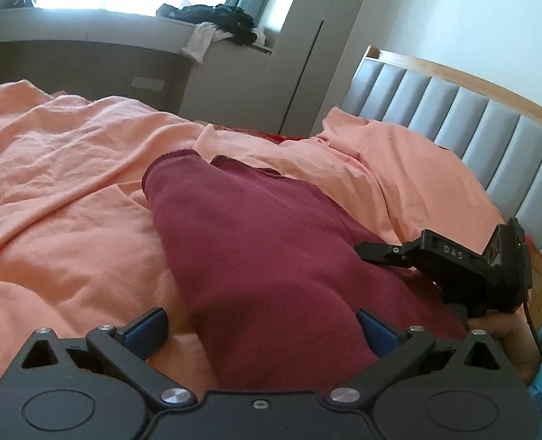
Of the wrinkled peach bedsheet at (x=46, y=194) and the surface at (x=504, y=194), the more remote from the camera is the surface at (x=504, y=194).
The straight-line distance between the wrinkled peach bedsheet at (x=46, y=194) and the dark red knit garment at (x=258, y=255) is 24.4 cm.
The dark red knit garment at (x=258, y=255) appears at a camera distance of 15.3 cm.
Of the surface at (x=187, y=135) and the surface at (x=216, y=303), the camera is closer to the surface at (x=216, y=303).
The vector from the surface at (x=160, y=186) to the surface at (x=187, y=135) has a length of 33.7 cm.
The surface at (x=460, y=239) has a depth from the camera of 47.9 cm.
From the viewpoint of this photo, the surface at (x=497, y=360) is 6.1 cm away.
